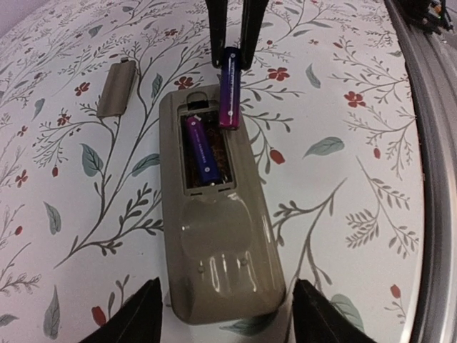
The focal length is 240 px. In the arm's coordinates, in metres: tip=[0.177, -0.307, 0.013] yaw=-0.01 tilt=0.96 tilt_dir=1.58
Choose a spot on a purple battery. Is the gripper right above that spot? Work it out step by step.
Purple battery: pixel (230, 80)
Spot straight below the gripper: (227, 291)
Error right in the image ≈ 0.002 m
Error up in the image ≈ 0.091 m
Image right, in the arm's axes = (cos(yaw), sin(yaw)) = (cos(-0.01), sin(-0.01)) = (1.000, -0.010)
Image up, in the arm's axes = (-sin(yaw), cos(yaw)) = (0.010, 1.000)
Move = error right · image right + error up · image up = 0.002 · (1.000, -0.010) + 0.091 · (0.010, 1.000) = (0.003, 0.091) m
Target = tip + move = (0.177, -0.307) + (0.003, 0.091) = (0.180, -0.216) m
Length of the move = √(0.003² + 0.091²) = 0.091 m
Lined up (within 0.02 m)? 0.091 ≥ 0.02, so no
